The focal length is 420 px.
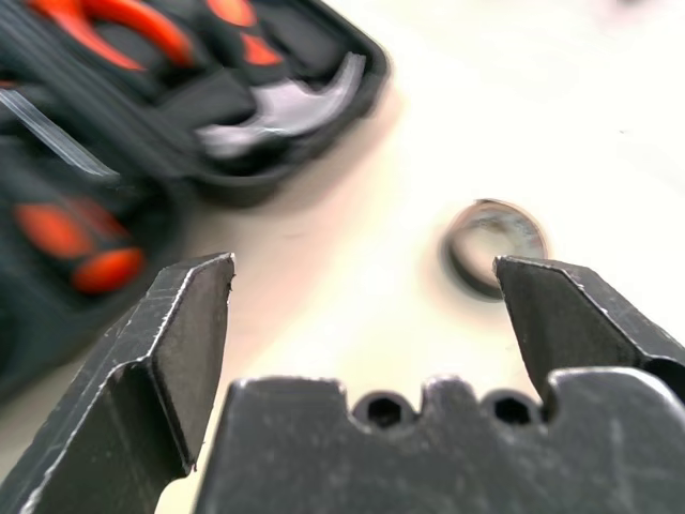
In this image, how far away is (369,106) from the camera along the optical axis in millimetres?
239

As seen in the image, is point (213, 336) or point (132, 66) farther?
point (132, 66)

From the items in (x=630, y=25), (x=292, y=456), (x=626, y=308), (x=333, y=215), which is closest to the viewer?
(x=292, y=456)

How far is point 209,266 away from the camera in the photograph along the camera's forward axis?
0.084m

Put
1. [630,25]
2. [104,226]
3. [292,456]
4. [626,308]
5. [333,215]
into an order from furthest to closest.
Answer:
[630,25], [333,215], [104,226], [626,308], [292,456]

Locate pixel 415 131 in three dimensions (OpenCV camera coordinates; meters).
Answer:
(0.047, -0.075, 0.259)

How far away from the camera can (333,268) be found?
20.8 cm

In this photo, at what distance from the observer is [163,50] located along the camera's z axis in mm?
229

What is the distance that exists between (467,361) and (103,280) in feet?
0.526

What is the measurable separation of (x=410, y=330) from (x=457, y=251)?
4.7cm

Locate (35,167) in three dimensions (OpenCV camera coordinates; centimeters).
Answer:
(-13.6, -3.9, 18.8)

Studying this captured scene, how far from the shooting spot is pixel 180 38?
9.18 inches

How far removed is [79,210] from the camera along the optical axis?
182 mm

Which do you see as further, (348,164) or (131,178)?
(348,164)

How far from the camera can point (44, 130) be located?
7.83 inches

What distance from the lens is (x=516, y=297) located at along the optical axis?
9.5cm

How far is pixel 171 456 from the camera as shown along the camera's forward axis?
66 mm

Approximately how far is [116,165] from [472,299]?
0.180m

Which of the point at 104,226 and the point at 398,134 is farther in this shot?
the point at 398,134

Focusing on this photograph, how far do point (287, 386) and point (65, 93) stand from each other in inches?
8.42

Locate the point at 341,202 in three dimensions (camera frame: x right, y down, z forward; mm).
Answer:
(1, -27, 226)

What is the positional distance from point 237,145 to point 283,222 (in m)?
0.044

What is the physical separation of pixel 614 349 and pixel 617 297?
1.0cm
